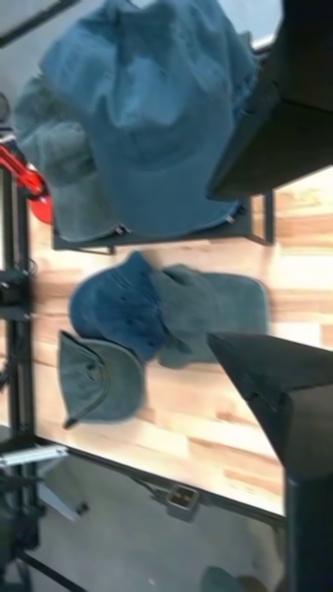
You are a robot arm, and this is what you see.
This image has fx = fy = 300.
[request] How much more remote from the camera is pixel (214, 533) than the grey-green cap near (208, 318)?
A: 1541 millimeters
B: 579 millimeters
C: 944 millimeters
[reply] C
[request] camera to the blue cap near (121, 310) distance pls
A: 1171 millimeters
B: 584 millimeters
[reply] B
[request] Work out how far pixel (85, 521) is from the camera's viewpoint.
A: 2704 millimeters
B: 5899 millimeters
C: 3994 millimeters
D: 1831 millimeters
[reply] D
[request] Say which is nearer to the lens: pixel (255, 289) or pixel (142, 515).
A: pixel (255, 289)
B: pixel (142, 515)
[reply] A
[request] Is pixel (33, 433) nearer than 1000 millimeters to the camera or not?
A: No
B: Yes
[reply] B
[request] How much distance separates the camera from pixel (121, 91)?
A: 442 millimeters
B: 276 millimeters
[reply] B
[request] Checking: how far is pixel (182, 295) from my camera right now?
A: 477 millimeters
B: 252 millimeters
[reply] A
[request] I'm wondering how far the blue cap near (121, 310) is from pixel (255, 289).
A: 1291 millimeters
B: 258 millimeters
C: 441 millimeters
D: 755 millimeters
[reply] B
